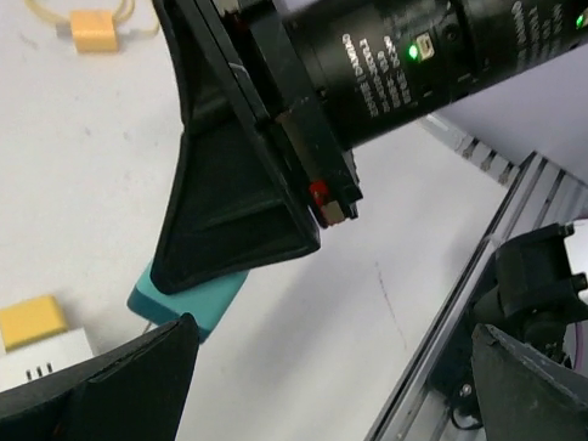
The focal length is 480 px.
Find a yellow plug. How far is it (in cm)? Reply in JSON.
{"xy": [94, 32], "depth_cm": 50.5}
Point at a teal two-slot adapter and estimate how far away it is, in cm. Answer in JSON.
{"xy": [207, 301], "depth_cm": 22.0}
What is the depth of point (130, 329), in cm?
40.9
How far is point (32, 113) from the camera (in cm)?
47.0
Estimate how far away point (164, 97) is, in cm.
52.5
